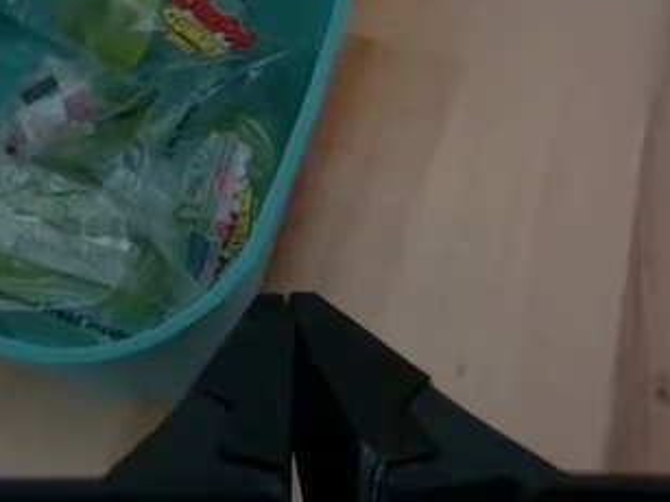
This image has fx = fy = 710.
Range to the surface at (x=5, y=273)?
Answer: 13.9cm
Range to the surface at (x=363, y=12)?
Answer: 20.4cm
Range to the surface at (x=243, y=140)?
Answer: 15.8cm
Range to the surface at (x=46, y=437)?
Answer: 14.6cm
